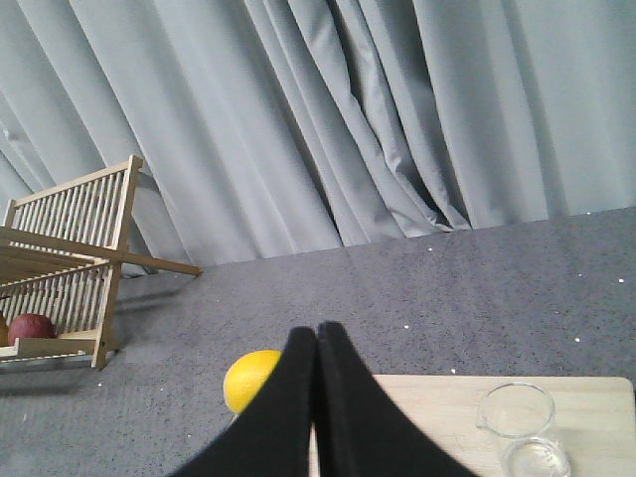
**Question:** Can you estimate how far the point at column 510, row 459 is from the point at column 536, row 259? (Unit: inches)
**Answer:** around 12.1 in

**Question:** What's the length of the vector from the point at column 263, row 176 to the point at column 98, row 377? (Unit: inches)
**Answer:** around 16.7 in

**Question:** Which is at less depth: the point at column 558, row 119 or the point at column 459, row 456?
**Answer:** the point at column 459, row 456

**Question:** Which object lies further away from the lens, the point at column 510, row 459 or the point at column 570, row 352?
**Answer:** the point at column 570, row 352

